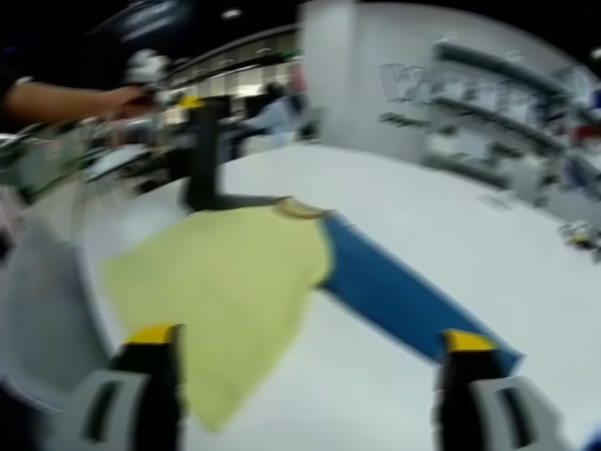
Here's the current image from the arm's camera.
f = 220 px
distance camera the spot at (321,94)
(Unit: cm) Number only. 238.8
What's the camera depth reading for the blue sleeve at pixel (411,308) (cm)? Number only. 26.5
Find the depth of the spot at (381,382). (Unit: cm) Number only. 18.0
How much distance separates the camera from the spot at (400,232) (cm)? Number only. 43.4
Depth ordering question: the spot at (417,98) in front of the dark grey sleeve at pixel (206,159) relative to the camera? No.
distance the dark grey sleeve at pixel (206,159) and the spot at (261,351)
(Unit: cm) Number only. 39.4
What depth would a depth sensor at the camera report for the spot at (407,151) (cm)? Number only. 235.9
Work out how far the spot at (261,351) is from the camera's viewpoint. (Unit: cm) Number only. 21.7
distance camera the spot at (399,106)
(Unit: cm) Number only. 218.0
